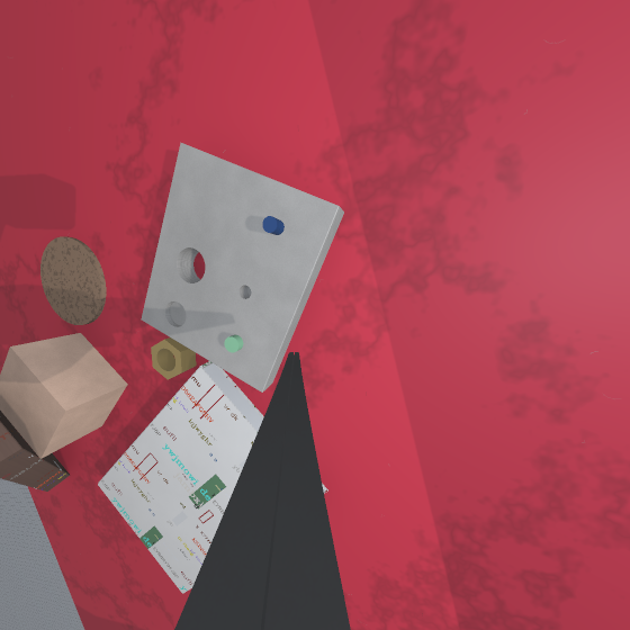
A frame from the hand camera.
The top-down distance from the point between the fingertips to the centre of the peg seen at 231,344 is 0.064 meters.
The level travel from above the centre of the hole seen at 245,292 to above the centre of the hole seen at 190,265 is 0.050 meters.
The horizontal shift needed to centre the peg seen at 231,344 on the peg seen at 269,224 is 0.090 meters.
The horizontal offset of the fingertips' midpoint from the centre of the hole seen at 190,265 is 0.111 meters.
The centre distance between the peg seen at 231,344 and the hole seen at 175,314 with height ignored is 0.059 meters.
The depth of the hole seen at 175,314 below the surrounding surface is 0.005 meters.
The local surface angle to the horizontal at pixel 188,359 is 90 deg.
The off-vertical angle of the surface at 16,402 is 90 deg.
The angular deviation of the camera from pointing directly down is 20 deg.
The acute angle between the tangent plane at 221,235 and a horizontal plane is 0 deg.
